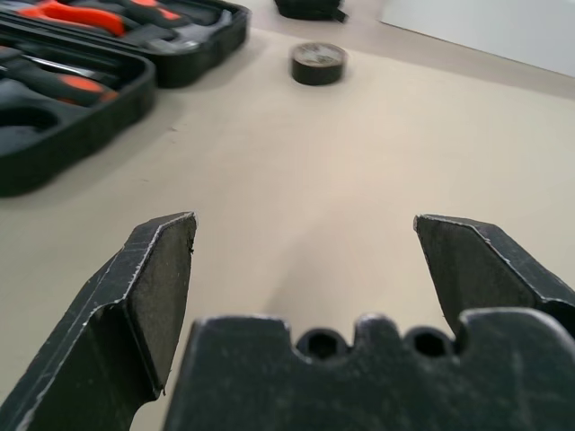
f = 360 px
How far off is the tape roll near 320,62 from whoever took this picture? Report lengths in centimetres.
Roughly 29.8 centimetres.
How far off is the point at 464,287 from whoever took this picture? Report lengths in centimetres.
Roughly 7.9 centimetres.
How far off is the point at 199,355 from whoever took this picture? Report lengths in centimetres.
Roughly 4.8 centimetres.
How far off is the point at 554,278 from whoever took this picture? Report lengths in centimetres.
Roughly 6.2 centimetres.
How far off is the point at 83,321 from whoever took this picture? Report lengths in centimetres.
Roughly 5.4 centimetres.
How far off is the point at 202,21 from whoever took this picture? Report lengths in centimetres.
Roughly 32.9 centimetres.
